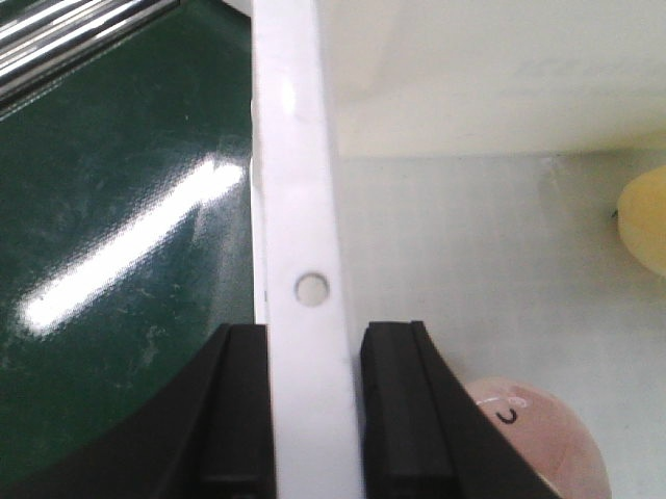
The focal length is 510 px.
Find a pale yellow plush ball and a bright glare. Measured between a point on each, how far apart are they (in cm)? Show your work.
Pale yellow plush ball: at (646, 203), depth ≈ 30.7 cm
Bright glare: at (63, 295), depth ≈ 33.6 cm
Gap in the image plane ≈ 36.4 cm
Depth gap = 33.6 − 30.7 = 2.9 cm
Total distance = √(gap in the image plane² + depth gap²) = √(36.4² + 2.9²) = 36.5 cm
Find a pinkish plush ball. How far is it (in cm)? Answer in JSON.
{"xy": [544, 430], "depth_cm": 22.1}
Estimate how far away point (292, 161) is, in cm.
10.6
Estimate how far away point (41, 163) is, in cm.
36.4
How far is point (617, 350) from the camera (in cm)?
32.4
